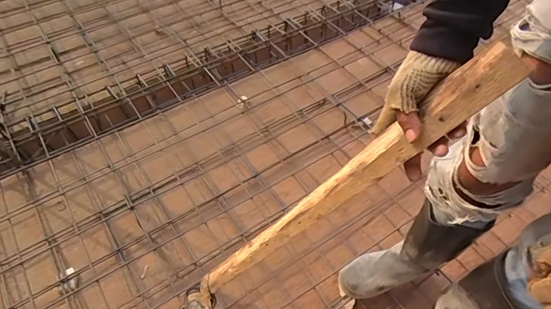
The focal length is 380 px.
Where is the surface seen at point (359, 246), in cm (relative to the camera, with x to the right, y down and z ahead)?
(26.1, 28.6, 117.8)

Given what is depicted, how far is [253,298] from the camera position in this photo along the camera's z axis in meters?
1.04

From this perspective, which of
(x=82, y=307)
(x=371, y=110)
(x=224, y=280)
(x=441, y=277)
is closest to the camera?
(x=224, y=280)

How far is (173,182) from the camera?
1.30 m

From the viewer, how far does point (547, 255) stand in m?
0.51

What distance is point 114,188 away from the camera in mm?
1282

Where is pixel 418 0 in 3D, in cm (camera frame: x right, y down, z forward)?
(82.2, -89.0, 221.5)

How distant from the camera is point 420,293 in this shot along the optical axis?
113.4 centimetres

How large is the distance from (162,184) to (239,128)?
1.201ft

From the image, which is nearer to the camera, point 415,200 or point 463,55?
point 463,55

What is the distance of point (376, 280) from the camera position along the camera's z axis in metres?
0.98

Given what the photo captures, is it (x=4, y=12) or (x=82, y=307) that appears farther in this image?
(x=4, y=12)

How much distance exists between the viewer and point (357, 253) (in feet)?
3.68

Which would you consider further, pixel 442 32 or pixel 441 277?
pixel 441 277

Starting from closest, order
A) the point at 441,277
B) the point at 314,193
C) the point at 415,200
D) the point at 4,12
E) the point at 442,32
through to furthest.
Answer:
the point at 442,32 → the point at 314,193 → the point at 441,277 → the point at 415,200 → the point at 4,12

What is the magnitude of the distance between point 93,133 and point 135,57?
0.48m

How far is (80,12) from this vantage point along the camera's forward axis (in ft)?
6.44

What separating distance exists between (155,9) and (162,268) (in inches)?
58.67

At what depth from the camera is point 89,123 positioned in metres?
1.42

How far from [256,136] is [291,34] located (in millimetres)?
629

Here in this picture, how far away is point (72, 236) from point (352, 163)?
38.14 inches

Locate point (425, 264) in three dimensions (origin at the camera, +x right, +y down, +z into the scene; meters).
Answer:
(0.360, 0.264, 0.912)

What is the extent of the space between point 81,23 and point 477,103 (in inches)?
79.04
